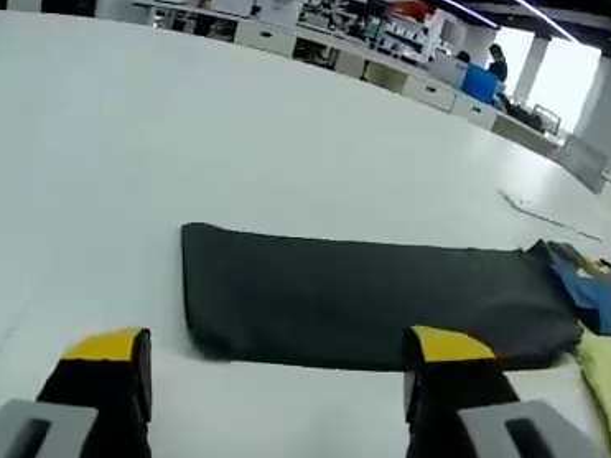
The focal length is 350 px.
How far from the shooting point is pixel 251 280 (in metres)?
0.184

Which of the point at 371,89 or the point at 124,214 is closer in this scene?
the point at 124,214

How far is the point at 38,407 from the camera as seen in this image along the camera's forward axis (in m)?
0.056

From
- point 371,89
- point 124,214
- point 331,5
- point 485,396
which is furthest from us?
point 331,5

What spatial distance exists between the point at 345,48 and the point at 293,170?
212.0 cm

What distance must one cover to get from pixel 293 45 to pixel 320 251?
7.052 ft

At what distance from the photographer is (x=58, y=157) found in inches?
8.24

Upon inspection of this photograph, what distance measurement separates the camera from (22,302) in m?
0.118

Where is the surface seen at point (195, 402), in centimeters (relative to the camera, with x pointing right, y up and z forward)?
(-4.2, -7.0, 12.1)

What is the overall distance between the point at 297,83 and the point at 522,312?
0.551m

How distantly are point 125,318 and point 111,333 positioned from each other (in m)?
0.048

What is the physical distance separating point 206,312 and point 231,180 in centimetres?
13.2

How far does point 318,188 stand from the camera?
29.8 cm

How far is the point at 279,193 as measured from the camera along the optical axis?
0.271 meters

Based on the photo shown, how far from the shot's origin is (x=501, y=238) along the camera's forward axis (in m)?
0.340

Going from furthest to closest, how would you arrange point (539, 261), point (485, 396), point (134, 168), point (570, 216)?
point (570, 216) → point (539, 261) → point (134, 168) → point (485, 396)

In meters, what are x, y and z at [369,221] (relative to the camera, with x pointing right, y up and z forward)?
(0.052, 0.005, 0.279)

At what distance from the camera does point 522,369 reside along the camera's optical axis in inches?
7.32

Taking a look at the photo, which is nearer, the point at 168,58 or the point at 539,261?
the point at 539,261

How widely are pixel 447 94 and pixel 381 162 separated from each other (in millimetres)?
2134

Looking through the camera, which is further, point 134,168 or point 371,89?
point 371,89

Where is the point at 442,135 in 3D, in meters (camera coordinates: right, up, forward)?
(0.281, 0.180, 0.649)

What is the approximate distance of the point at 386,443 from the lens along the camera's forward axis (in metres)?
0.129
